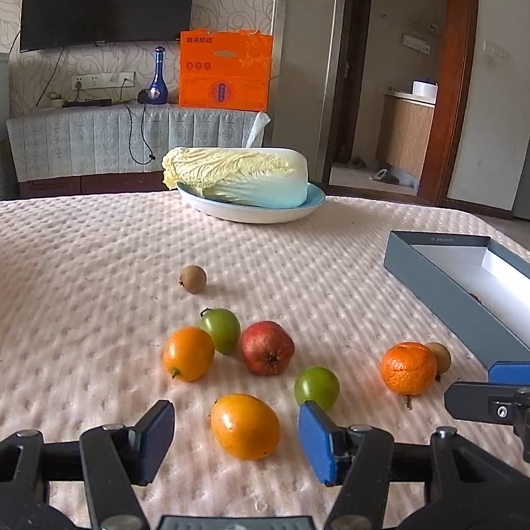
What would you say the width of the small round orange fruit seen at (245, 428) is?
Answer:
about 38 mm
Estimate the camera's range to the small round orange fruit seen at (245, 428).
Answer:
about 184 mm
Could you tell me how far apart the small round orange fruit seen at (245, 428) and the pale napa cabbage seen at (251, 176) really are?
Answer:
about 372 mm
